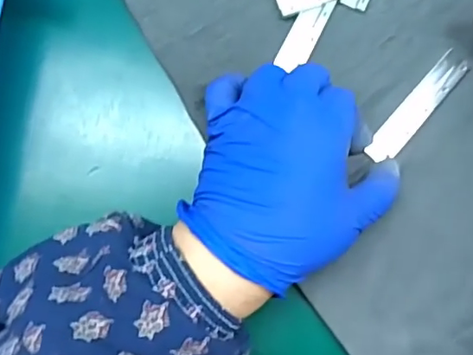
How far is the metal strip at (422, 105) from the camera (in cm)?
31.3
